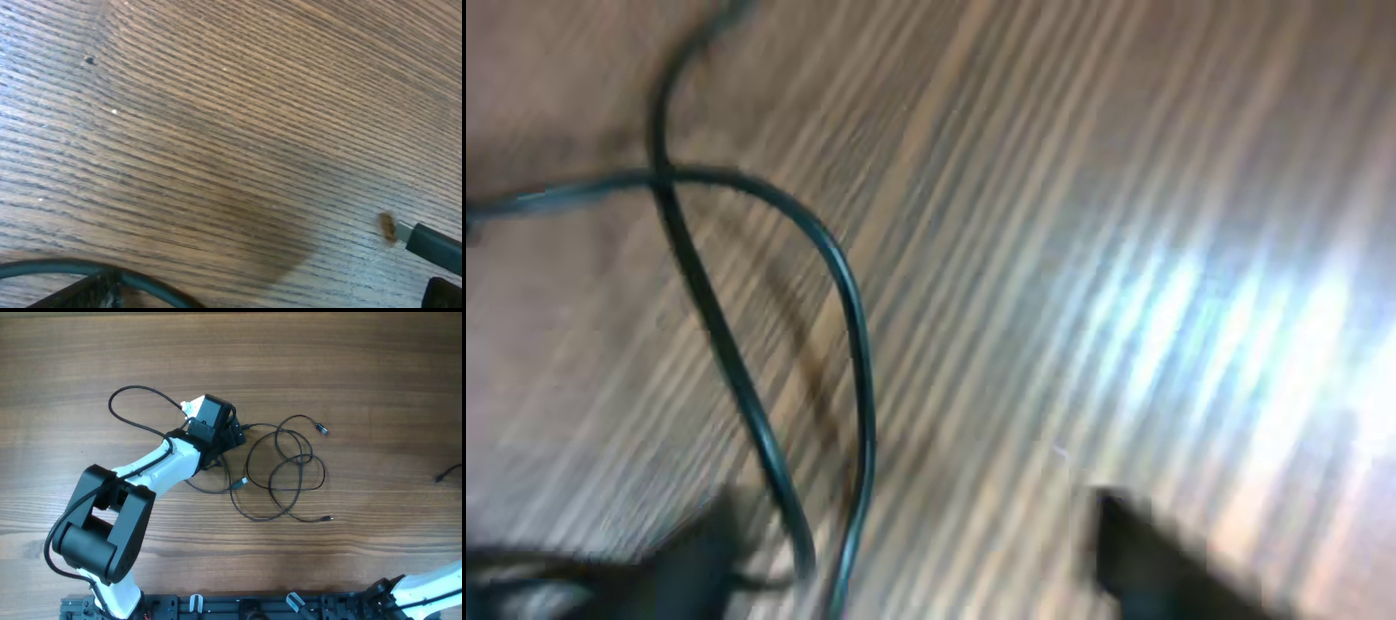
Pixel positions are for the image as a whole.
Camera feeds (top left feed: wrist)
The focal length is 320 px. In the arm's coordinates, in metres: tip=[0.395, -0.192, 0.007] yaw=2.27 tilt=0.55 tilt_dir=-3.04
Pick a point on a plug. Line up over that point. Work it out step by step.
Plug: pixel (443, 250)
Spot straight below the gripper: (254, 271)
Gap right in the picture ≈ 0.067 m
Gap up in the picture ≈ 0.008 m
Picture right, in the arm's axes = (cos(yaw), sin(yaw)) = (cos(2.27), sin(2.27)) = (-0.644, 0.765)
Picture up, in the arm's axes = (-sin(yaw), cos(yaw)) = (-0.765, -0.644)
Move = gap right * picture right + gap up * picture up = 0.067 * (-0.644, 0.765) + 0.008 * (-0.765, -0.644) = (-0.049, 0.046) m
New position = tip + move = (0.395, -0.192) + (-0.049, 0.046) = (0.346, -0.146) m
Distance to move = sqrt((-0.049)^2 + 0.046^2) = 0.067 m
Lined up before moving (within 0.02 m)? 0.067 >= 0.02, so no
